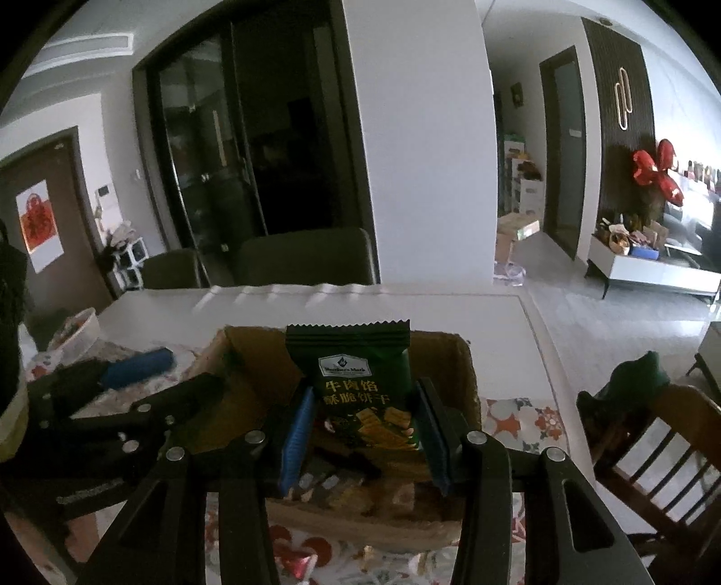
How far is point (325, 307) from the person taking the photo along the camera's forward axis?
21.75 inches

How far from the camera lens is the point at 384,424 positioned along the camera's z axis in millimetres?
121

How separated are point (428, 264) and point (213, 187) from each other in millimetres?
1404

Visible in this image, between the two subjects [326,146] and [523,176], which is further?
[523,176]

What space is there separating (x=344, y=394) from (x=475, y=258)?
1.336m

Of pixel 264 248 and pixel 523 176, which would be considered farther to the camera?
pixel 523 176

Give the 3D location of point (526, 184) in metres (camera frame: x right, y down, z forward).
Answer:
(1.878, -1.464, 2.600)

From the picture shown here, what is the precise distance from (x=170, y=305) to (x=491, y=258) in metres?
1.369

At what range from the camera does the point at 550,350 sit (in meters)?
0.363

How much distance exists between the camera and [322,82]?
1.056 metres

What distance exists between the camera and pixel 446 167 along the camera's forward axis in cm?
107.0

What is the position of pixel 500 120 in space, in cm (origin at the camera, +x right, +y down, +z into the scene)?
(199.8, -278.0, 301.8)

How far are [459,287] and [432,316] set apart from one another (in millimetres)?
117

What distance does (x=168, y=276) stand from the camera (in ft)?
2.590

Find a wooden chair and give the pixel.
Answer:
[654,450]

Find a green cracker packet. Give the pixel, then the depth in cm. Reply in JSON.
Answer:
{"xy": [361, 383], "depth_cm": 10.7}

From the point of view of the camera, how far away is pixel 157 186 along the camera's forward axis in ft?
4.618

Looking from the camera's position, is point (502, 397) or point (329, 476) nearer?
point (329, 476)

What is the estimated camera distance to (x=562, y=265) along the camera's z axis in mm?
2048
